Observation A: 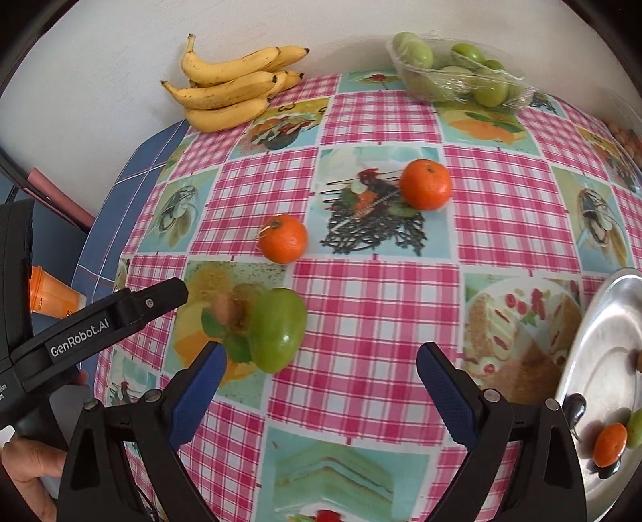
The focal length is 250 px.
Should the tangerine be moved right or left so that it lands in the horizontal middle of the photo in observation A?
Left.

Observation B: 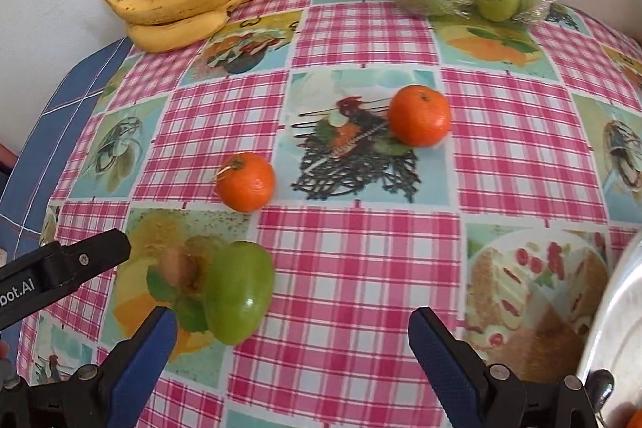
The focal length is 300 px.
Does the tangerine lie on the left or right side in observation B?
Right.

